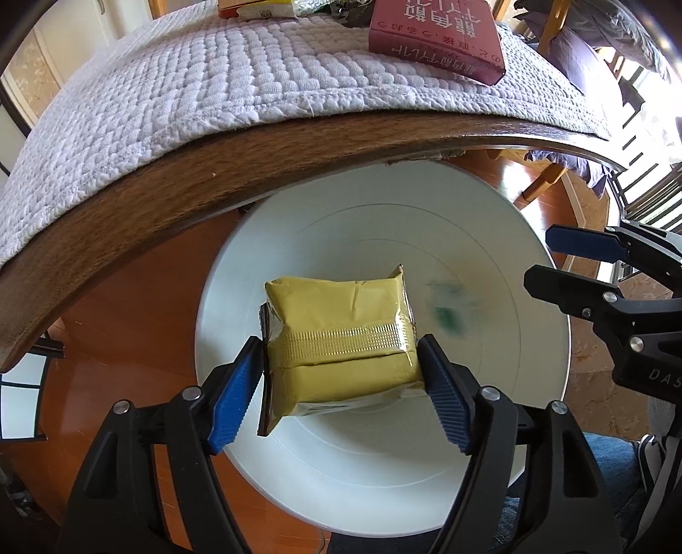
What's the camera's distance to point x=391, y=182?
19.8 cm

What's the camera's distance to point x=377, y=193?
20.8 cm

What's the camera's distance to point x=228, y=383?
7.7 cm

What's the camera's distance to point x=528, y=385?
17.5 cm

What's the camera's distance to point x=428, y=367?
9.3 cm

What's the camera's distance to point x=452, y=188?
19.2 cm

